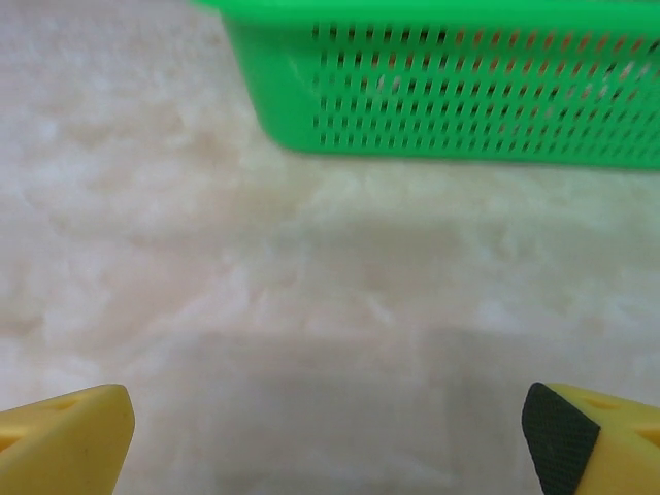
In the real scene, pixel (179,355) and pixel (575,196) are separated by 0.220 m, point to point.
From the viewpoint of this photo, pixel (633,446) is 0.064 m away.
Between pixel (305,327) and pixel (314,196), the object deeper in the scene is pixel (314,196).
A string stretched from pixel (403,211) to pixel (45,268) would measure 0.172 m.
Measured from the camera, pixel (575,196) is 0.225 m away.
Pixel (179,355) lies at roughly 0.158 m from the camera.
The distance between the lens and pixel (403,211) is 0.213 m.
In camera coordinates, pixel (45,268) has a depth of 0.182 m.
